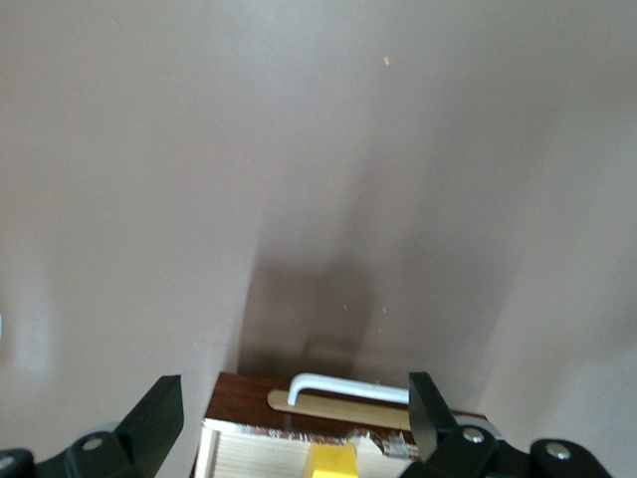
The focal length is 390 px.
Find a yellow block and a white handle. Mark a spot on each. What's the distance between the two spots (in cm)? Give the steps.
Yellow block: at (328, 462), depth: about 41.3 cm
White handle: at (304, 380), depth: about 39.1 cm
Gap across the image: about 10.0 cm
Depth gap = 41.3 - 39.1 = 2.2 cm
Distance = sqrt(gap across the image^2 + depth gap^2) = sqrt(10.0^2 + 2.2^2) = 10.2 cm
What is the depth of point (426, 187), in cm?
47.6
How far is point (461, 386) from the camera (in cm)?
57.7
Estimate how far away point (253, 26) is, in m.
0.412
